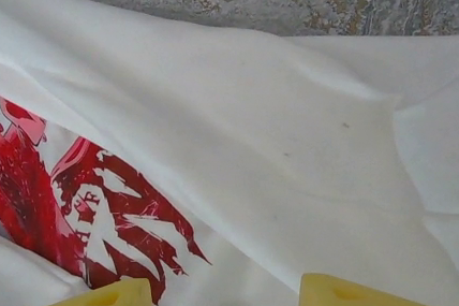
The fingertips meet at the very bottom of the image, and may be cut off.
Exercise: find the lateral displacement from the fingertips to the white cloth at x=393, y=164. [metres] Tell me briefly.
Best guess: 0.063 m to the right.
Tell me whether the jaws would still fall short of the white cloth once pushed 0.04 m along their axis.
yes
